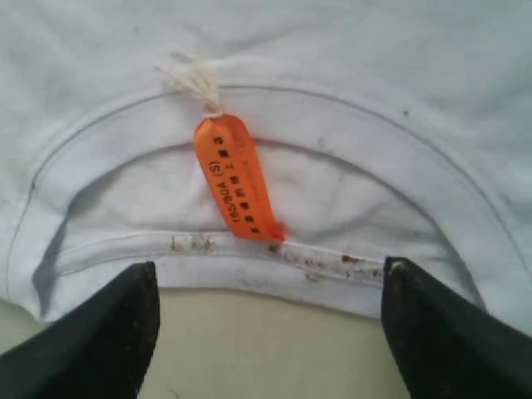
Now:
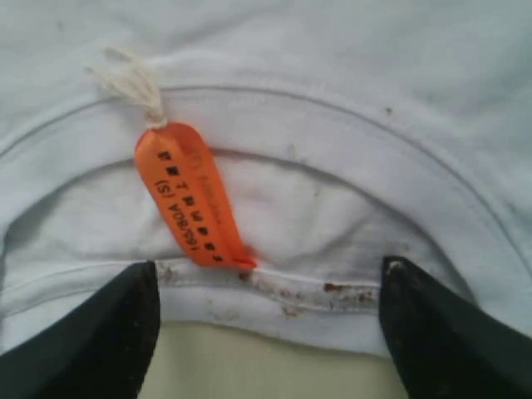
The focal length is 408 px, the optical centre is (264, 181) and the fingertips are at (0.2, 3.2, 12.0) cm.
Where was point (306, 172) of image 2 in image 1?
[333, 161]
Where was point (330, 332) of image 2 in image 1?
[345, 297]
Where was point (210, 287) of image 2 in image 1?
[243, 257]
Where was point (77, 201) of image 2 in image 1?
[135, 177]
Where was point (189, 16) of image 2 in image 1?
[244, 28]
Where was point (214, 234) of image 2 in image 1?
[253, 209]
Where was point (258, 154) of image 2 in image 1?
[293, 144]
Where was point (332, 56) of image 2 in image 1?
[360, 66]
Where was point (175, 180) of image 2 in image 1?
[225, 162]
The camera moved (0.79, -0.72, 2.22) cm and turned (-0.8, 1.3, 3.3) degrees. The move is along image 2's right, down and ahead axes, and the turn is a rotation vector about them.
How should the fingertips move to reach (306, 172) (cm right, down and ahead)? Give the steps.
Match in image 1: (333, 161)
Lens distortion: small
Without the rotation = (333, 161) rotated by (0.8, -1.3, -3.3) degrees = (322, 152)
Disparity in y = 152 - 172 = -20 px
Pixels from centre = 152 - 181 = -29 px
Depth = (focal length * move down - pixels from centre * move ahead) / disparity = (408 * (-0.72) - (-29) * 2.22) / (-20) = (-293.76 - (-64.38)) / (-20) = -229.38 / (-20) = 11.5 cm
Right of the camera = (x - centre x) * depth / focal length = (306 - 264) * 11.5 / 408 = 1.2 cm
Down from the camera = (y - centre y) * depth / focal length = (172 - 181) * 11.5 / 408 = -0.3 cm
From the fingertips = (right, down, depth) - fingertips = (1.2, -0.3, 11.5) - (0.2, 3.2, 12.0) = (1.0, -3.5, -0.5) cm
Is that point where the fingertips would close? no
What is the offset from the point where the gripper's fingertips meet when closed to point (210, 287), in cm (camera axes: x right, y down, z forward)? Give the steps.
Match in image 1: (243, 257)
Lens distortion: small
Without the rotation = (243, 257) rotated by (0.8, -1.3, -3.3) degrees = (238, 253)
Disparity in y = 253 - 287 = -34 px
Pixels from centre = 253 - 181 = 72 px
Depth = (focal length * move down - pixels from centre * move ahead) / disparity = (408 * (-0.72) - 72 * 2.22) / (-34) = (-293.76 - 159.84) / (-34) = -453.6 / (-34) = 13.3 cm
Right of the camera = (x - centre x) * depth / focal length = (210 - 264) * 13.3 / 408 = -1.8 cm
Down from the camera = (y - centre y) * depth / focal length = (287 - 181) * 13.3 / 408 = 3.5 cm
From the fingertips = (right, down, depth) - fingertips = (-1.8, 3.5, 13.3) - (0.2, 3.2, 12.0) = (-2.0, 0.3, 1.3) cm
Is that point where the fingertips would close? maybe
